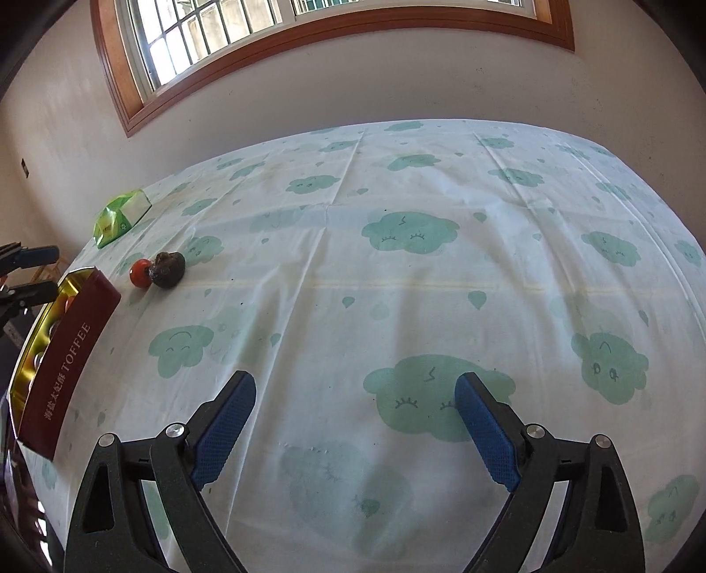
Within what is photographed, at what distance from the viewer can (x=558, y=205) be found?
19.2cm

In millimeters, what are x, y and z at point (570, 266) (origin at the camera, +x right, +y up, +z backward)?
(152, 23, -146)

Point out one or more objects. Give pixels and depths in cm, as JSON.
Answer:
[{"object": "tomato", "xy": [140, 273], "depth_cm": 21.5}]

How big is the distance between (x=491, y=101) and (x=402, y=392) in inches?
28.93

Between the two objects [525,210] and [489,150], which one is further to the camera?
[489,150]

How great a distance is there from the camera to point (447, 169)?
0.260 metres

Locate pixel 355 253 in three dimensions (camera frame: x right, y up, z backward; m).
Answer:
(0.001, 0.032, -0.192)

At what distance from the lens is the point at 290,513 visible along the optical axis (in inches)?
3.54

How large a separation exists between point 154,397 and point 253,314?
9.6cm

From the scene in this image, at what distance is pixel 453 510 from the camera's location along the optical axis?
8.0 cm

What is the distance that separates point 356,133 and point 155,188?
0.530 meters

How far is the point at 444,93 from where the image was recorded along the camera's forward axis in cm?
51.0

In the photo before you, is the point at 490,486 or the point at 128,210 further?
the point at 128,210

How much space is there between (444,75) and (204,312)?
0.714m

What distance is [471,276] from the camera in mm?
158

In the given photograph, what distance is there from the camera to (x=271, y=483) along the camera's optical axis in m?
0.100

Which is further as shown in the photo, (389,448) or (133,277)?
(133,277)

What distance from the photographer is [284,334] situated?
0.512 ft
